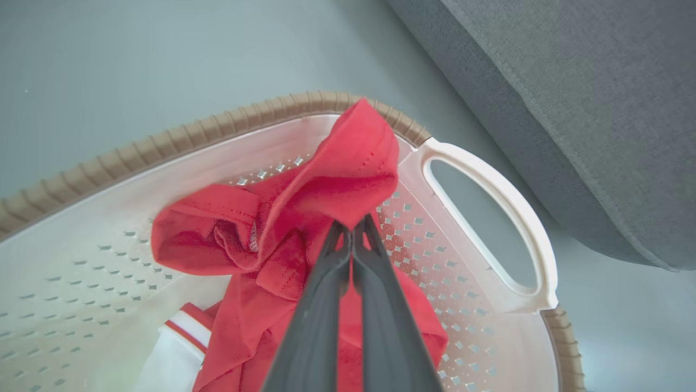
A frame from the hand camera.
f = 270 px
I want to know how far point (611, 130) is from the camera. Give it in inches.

Approximately 8.3 in.

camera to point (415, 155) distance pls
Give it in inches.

6.5 in or so.

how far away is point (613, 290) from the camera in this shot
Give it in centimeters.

Depth: 40.3 cm.

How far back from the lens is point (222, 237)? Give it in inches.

The camera is 6.7 in from point (222, 237).

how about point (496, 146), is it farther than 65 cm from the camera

No.

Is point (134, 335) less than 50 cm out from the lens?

Yes.

